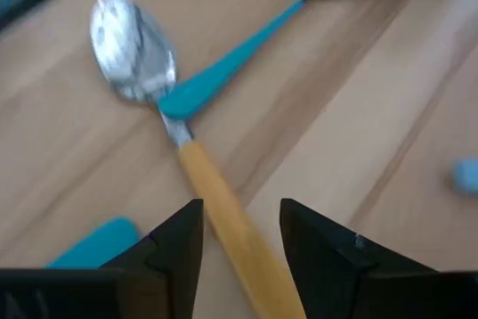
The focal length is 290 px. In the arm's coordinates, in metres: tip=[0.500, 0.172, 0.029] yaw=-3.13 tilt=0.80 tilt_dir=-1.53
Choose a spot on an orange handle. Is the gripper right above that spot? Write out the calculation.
Orange handle: at (263, 274)
Where the gripper would land: (239, 220)
Error right in the image ≈ 0.009 m
Error up in the image ≈ -0.022 m
Image right, in the arm's axes = (cos(yaw), sin(yaw)) = (cos(-3.13), sin(-3.13)) = (-1.000, -0.012)
Image up, in the arm's axes = (-sin(yaw), cos(yaw)) = (0.012, -1.000)
Move = error right * image right + error up * image up = 0.009 * (-1.000, -0.012) + (-0.022) * (0.012, -1.000) = (-0.009, 0.022) m
Goal = tip + move = (0.500, 0.172) + (-0.009, 0.022) = (0.491, 0.194) m
Length of the move = sqrt((-0.009)^2 + 0.022^2) = 0.024 m
Lined up (within 0.02 m)? 0.024 >= 0.02, so no
